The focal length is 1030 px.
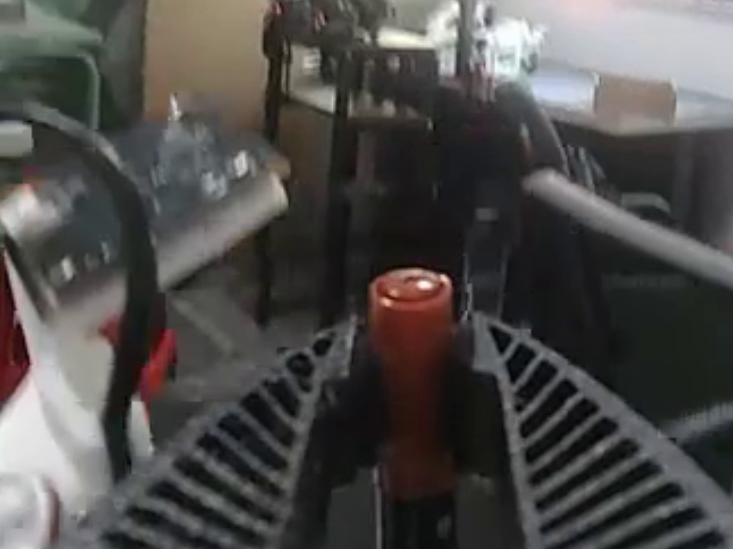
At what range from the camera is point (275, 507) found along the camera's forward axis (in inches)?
3.81

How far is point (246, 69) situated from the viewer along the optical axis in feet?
7.47

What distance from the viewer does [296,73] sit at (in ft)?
6.76

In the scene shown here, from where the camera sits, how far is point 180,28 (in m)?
2.25

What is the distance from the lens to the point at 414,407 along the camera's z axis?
0.417 ft

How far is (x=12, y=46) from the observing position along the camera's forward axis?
2.34 m

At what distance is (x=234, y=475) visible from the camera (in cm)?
10.0

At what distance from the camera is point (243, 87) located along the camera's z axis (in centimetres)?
228.5

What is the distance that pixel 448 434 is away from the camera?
130 millimetres
